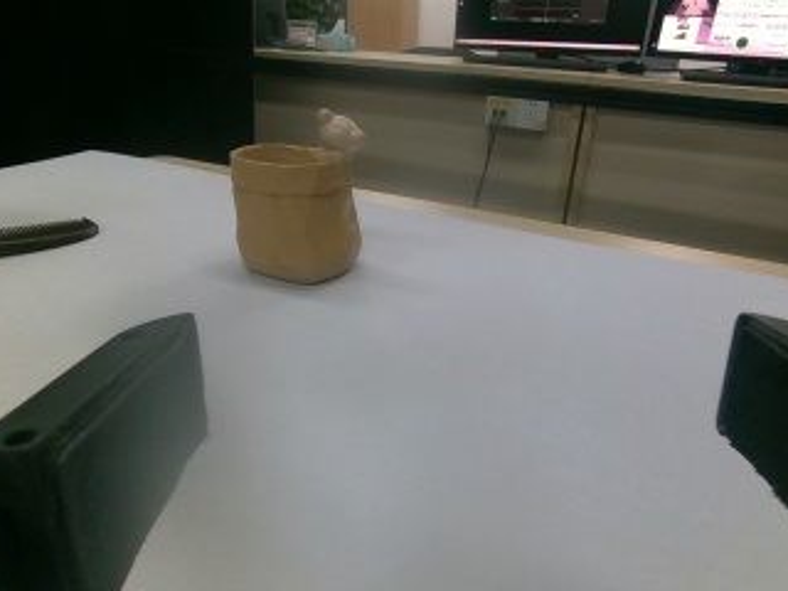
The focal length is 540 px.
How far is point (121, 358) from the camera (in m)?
0.071
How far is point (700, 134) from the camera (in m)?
1.324
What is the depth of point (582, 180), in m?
1.479
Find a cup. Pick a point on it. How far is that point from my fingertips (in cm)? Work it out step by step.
Where the fingertips would meet: at (455, 326), depth ~ 11.2 cm
Cup: at (299, 240), depth ~ 33.8 cm
Forward = object depth - fingertip depth = 33.8 - 11.2 = 22.6 cm
Right of the fingertips ~ -8.0 cm
Down from the fingertips ~ -4.1 cm
Total distance = sqrt(forward**2 + right**2 + down**2) = sqrt(22.6**2 + (-8.0)**2 + (-4.1)**2) = 24.3 cm
